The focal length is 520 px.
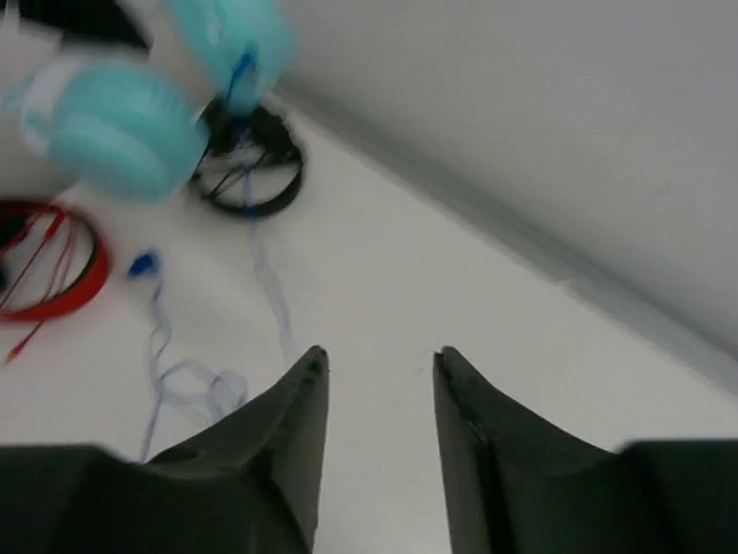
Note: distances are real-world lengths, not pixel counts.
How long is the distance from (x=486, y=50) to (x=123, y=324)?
0.534 m

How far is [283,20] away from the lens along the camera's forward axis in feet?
1.023

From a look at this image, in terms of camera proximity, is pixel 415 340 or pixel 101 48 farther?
pixel 415 340

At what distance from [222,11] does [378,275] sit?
0.401m

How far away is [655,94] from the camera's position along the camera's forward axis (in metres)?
0.482

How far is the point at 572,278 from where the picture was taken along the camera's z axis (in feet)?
2.131

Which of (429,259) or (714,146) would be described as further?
(429,259)

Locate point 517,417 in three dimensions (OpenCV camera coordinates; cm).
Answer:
(2.6, 2.5, 9.0)

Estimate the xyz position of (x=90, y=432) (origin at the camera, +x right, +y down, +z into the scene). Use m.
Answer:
(-0.294, 0.164, 0.552)

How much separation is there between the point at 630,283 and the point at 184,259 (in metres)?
0.569

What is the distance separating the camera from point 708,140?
0.474 meters

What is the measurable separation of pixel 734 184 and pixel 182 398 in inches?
23.80

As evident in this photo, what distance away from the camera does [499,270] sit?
0.649 meters

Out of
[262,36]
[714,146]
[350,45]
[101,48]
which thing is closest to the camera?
[262,36]

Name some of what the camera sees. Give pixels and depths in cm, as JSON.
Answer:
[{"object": "headphones", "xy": [105, 123], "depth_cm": 27.3}]

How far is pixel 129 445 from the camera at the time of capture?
0.544 m

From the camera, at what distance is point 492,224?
70.4 centimetres

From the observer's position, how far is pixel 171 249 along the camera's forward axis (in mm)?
684
